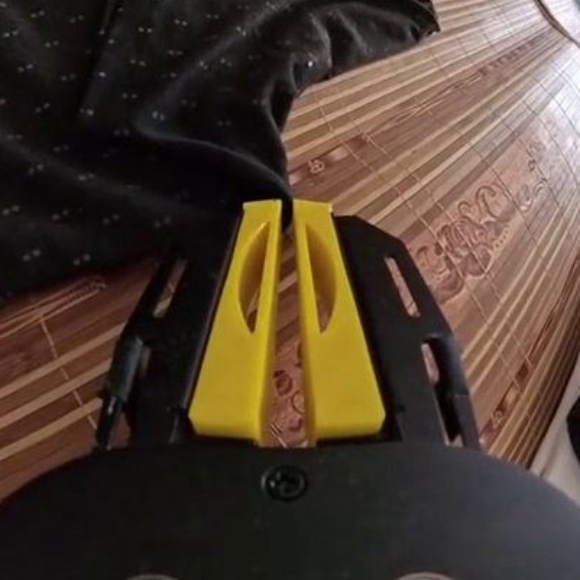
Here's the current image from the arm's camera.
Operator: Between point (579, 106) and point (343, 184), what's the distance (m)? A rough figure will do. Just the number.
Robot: 0.41
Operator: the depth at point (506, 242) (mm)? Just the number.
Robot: 285
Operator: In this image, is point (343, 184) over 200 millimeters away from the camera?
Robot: yes
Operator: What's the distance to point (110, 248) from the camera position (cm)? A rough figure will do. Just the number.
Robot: 18
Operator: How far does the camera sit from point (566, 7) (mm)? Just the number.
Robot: 570
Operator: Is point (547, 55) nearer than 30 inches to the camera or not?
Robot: yes
